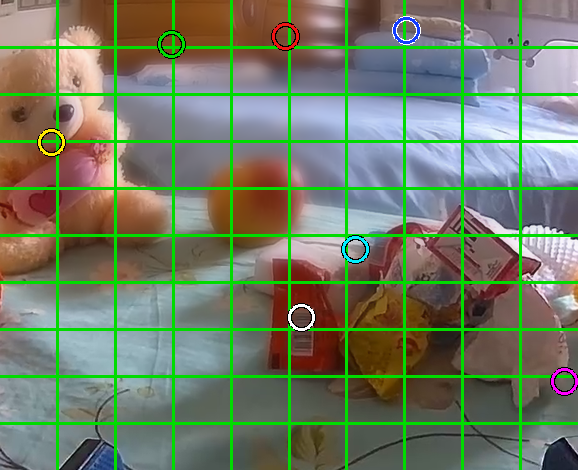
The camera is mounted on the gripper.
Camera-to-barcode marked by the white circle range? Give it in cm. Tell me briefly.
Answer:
Estimated at 30.5 centimeters.
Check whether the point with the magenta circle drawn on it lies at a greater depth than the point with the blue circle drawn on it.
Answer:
No.
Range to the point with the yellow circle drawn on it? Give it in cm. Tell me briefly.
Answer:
40.8 centimeters, roughly.
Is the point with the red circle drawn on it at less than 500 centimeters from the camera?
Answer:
Yes.
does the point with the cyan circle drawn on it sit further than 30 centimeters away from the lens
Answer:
Yes.
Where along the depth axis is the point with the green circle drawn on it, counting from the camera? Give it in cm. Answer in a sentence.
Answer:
It's about 235.7 centimeters away.
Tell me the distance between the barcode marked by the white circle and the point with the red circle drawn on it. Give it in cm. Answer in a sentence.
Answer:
I get 261.0 centimeters.
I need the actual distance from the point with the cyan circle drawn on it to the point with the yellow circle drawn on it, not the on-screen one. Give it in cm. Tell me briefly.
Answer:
Approximately 29.8 centimeters.
